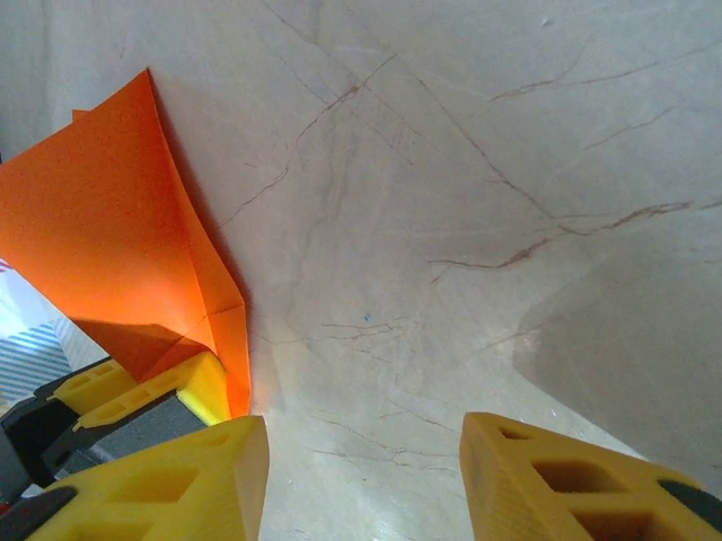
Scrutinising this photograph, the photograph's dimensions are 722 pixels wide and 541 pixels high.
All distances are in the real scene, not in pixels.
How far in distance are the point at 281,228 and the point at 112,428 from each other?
0.326ft

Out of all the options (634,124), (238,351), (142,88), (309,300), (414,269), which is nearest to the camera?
(634,124)

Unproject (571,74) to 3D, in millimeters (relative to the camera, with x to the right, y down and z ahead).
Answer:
(36, -33, 72)

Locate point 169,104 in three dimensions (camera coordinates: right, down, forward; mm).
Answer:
(-69, -63, 164)

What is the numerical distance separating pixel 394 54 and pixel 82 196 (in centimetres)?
13.9

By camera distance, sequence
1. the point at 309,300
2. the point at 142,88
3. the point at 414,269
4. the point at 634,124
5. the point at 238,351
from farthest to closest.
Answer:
1. the point at 238,351
2. the point at 142,88
3. the point at 309,300
4. the point at 414,269
5. the point at 634,124

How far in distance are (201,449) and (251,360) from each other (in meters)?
0.121

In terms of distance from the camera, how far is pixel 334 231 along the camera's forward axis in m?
0.127

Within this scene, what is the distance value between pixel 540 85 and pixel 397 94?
0.031m

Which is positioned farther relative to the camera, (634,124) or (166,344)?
(166,344)

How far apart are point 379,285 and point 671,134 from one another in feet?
0.240

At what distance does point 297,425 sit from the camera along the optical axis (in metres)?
0.187

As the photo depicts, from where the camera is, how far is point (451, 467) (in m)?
0.128

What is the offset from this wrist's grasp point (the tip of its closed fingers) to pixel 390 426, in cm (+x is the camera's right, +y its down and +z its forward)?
(1.0, 1.4, 4.9)

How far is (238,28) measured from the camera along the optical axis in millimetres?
123

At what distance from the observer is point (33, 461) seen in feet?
0.556

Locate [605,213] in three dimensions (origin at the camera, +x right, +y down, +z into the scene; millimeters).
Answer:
(43, -10, 76)

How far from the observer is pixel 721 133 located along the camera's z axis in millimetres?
62

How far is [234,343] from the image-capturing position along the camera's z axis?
0.629 ft

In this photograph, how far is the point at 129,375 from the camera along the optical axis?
212 millimetres

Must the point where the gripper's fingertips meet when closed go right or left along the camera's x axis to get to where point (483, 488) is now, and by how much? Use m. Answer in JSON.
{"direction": "right", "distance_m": 0.021}

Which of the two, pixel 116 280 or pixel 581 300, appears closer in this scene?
pixel 581 300

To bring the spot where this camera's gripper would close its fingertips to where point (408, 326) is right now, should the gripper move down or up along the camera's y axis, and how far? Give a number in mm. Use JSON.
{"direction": "up", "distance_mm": 20}

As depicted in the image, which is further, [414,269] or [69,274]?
[69,274]

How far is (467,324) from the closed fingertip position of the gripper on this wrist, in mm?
36

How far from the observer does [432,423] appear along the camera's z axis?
127 mm

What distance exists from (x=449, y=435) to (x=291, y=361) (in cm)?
7.0
